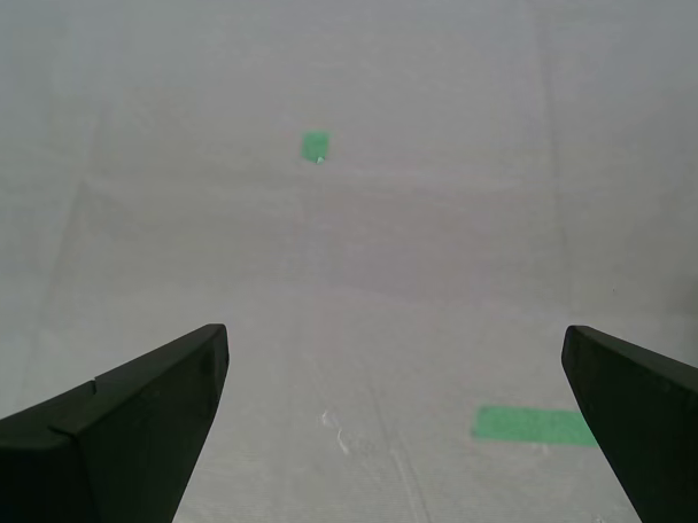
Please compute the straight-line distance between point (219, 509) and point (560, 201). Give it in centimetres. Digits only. 28.3
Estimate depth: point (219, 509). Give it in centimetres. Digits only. 24.6
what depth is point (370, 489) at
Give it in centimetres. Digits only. 24.6
